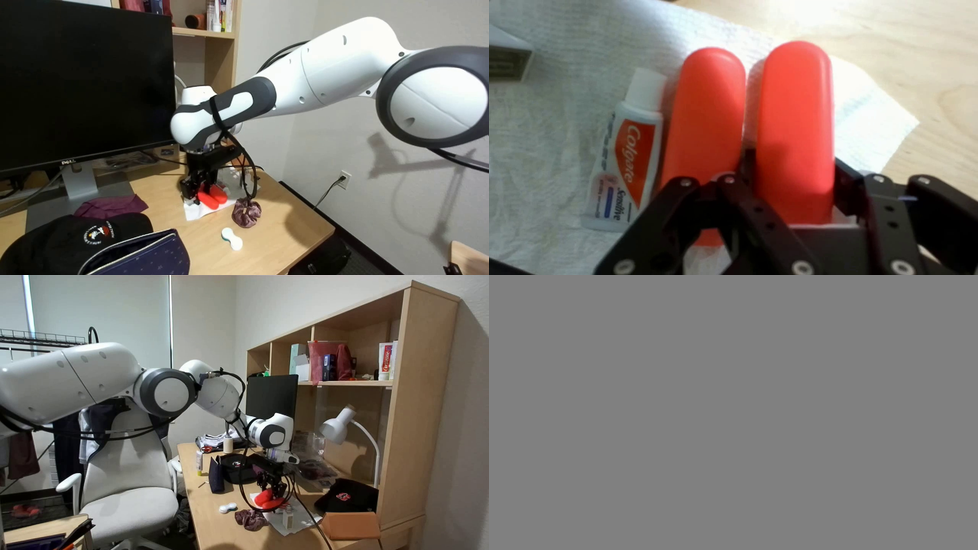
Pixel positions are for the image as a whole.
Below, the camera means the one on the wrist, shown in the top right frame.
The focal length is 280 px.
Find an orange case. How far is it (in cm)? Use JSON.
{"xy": [794, 114], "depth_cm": 14.2}
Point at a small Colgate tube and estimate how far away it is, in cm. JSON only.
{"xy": [622, 163], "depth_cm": 15.9}
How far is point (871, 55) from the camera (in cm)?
16.9
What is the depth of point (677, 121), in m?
0.15
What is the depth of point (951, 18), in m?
0.17
